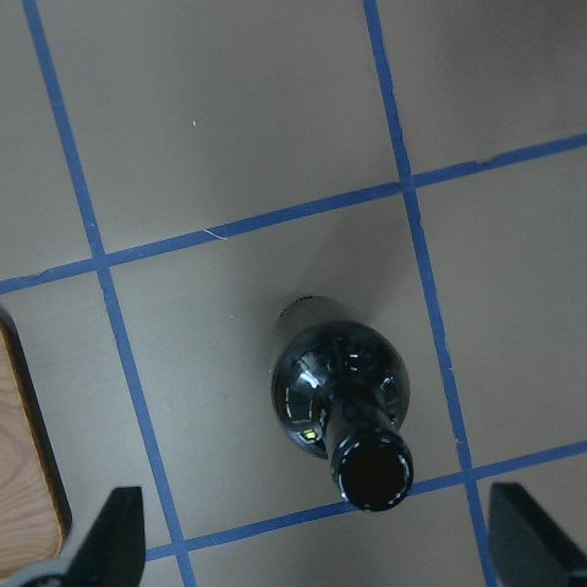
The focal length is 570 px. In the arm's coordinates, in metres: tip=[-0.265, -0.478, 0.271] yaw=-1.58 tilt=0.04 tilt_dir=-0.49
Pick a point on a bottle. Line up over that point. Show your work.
Bottle: at (340, 384)
Where the gripper would land: (291, 391)
Gap right in the image: about 0.023 m
Gap up in the image: about 0.006 m
Image right, in the arm's axes = (cos(yaw), sin(yaw)) = (cos(-1.58), sin(-1.58)) = (-0.009, -1.000)
Image up, in the arm's axes = (-sin(yaw), cos(yaw)) = (1.000, -0.009)
Move = gap right * image right + gap up * image up = 0.023 * (-0.009, -1.000) + 0.006 * (1.000, -0.009) = (0.006, -0.023) m
New position = tip + move = (-0.265, -0.478) + (0.006, -0.023) = (-0.259, -0.501) m
Distance to move = sqrt(0.006^2 + (-0.023)^2) = 0.024 m
Lined up before moving (within 0.02 m)? 0.024 >= 0.02, so no
